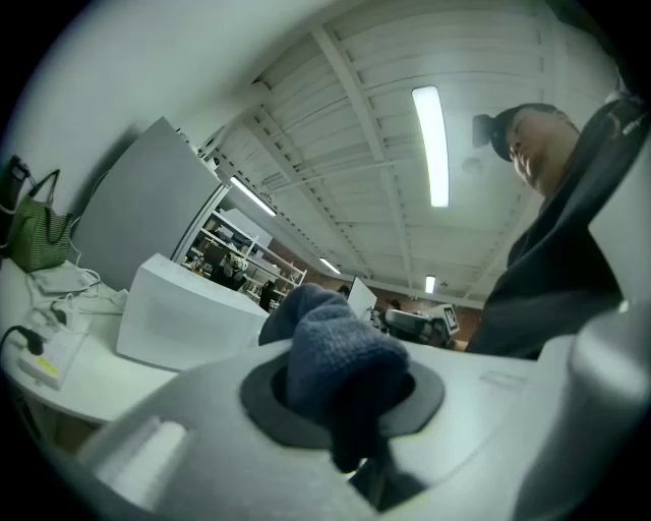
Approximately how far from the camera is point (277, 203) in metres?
3.41

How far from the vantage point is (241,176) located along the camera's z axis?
111.17 inches

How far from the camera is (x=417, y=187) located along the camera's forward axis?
66.57 inches

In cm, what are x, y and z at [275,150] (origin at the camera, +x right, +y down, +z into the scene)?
(-82.6, -159.7, 188.3)

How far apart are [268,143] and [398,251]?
323.3 centimetres

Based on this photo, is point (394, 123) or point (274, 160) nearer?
point (394, 123)

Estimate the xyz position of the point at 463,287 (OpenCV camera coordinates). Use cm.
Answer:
(350.6, 75.7, 330.4)

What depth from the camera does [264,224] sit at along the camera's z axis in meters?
3.76

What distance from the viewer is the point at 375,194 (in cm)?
212.5

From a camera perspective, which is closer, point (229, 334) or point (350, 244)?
point (229, 334)

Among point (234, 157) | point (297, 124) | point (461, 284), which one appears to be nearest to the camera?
point (297, 124)

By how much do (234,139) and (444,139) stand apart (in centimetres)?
292.2

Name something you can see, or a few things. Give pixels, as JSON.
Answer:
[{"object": "microwave", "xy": [187, 315]}, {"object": "cloth", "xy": [341, 356]}]

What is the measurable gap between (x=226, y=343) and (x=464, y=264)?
3737 mm

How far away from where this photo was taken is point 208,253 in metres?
2.15

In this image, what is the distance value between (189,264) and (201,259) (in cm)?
22.1

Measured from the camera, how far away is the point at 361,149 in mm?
1555

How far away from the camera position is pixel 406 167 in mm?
1515
